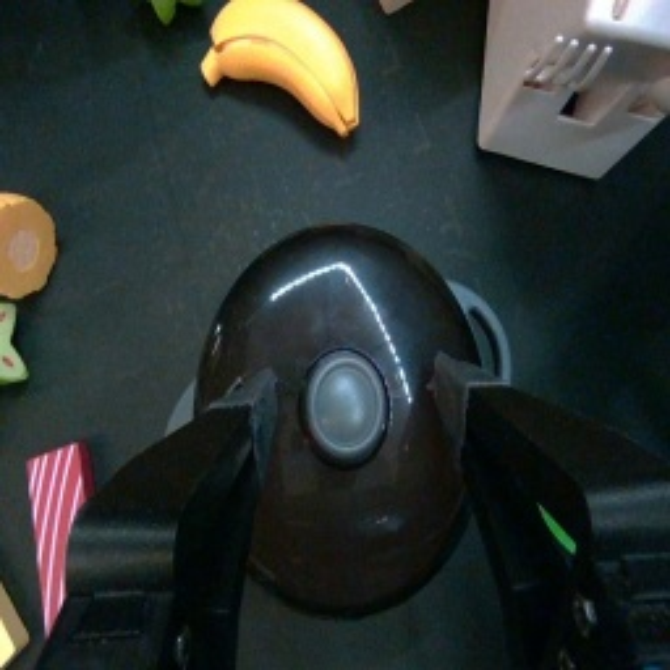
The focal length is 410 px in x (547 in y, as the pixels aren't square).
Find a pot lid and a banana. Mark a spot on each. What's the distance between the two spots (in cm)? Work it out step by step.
Pot lid: pixel (336, 420), depth ≈ 13.5 cm
Banana: pixel (289, 58), depth ≈ 21.2 cm
Difference in the image plane ≈ 13.0 cm
Depth difference = 21.2 - 13.5 = 7.7 cm
Distance = √(difference in the image plane² + depth difference²) = √(13.0² + 7.7²) = 15.1 cm
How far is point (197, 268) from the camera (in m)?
0.22
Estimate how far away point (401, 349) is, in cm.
14.5
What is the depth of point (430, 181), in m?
0.23
